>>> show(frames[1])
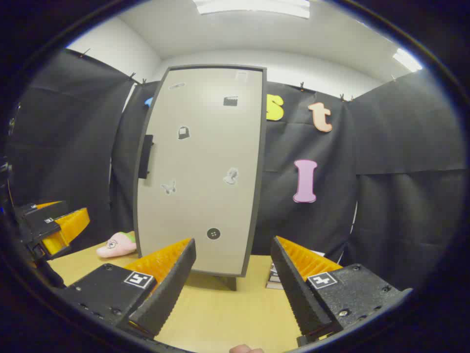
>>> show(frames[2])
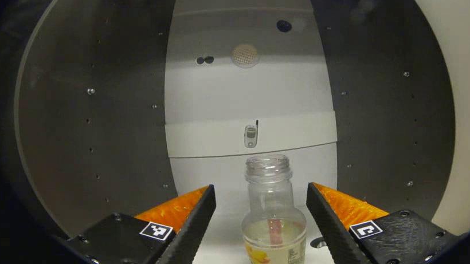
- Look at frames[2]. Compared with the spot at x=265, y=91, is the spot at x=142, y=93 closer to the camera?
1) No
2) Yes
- 2)
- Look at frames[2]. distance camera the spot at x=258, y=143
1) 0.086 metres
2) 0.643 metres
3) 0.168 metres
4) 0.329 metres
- 4)
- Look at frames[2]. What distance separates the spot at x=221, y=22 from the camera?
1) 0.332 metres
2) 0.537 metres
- 1)
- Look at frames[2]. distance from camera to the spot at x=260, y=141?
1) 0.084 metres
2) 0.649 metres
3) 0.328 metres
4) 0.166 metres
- 3)
